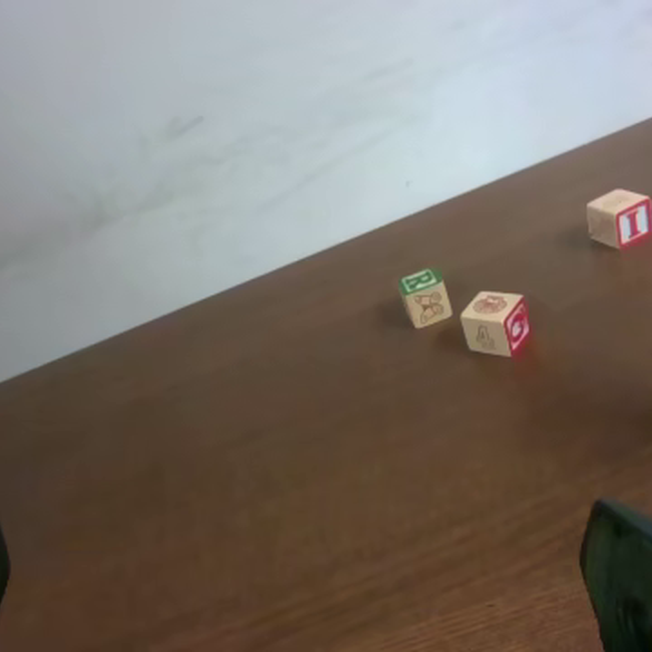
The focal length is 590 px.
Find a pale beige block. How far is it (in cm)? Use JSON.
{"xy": [497, 316], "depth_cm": 36.6}
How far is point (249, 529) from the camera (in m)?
0.334
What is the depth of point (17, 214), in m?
0.573
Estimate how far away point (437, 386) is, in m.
0.377
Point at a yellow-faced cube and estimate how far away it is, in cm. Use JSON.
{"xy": [424, 288], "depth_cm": 42.5}
